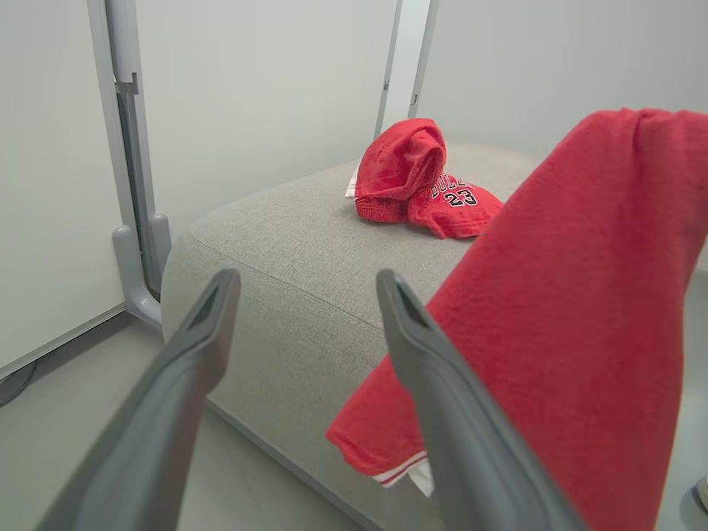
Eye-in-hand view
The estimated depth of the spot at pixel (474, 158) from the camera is 826 mm.
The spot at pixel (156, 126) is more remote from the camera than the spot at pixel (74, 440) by 102 mm.
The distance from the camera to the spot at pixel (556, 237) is 183 mm.
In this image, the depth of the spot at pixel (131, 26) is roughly 520 mm.
